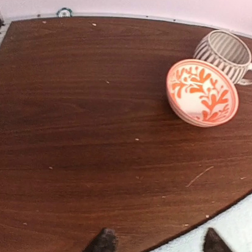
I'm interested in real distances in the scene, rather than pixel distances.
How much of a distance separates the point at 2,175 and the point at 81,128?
0.14 metres

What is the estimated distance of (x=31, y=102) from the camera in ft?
1.02

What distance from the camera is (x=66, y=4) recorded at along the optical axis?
0.41m

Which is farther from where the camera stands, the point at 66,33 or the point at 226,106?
the point at 66,33

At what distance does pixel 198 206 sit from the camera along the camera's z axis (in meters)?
0.26

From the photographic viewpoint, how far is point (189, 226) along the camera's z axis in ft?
0.83

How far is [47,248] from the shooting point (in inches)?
8.87

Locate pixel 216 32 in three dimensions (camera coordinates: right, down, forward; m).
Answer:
(0.157, -0.170, 0.317)

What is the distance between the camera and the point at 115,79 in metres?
0.34

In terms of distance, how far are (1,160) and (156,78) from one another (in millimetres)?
287

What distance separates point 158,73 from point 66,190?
246mm

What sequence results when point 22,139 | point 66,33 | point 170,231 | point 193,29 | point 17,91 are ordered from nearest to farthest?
point 170,231
point 22,139
point 17,91
point 66,33
point 193,29

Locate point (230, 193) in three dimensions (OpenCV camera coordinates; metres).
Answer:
(0.157, 0.103, 0.275)

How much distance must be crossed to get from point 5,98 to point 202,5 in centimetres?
46.4

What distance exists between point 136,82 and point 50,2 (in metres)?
0.29

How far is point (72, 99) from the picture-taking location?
31.9 cm

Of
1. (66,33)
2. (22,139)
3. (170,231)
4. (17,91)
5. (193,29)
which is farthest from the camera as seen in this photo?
(193,29)

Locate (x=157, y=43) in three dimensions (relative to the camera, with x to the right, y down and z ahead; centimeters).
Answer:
(6.1, -16.8, 39.2)

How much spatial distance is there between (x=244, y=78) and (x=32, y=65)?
1.275 feet

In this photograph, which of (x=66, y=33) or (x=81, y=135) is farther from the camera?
(x=66, y=33)

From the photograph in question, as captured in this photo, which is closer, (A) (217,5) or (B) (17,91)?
(B) (17,91)

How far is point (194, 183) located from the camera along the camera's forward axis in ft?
0.91

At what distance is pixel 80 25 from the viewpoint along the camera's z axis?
396mm
